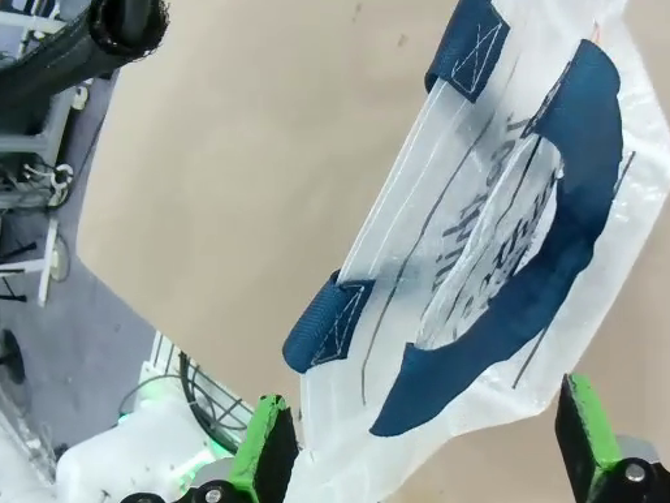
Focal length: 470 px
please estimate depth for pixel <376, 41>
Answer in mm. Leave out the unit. 401
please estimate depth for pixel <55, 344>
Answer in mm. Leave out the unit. 1983
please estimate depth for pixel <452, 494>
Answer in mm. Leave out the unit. 409
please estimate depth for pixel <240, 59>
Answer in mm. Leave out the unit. 465
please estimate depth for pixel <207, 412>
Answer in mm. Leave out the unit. 700
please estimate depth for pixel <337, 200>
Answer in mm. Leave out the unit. 434
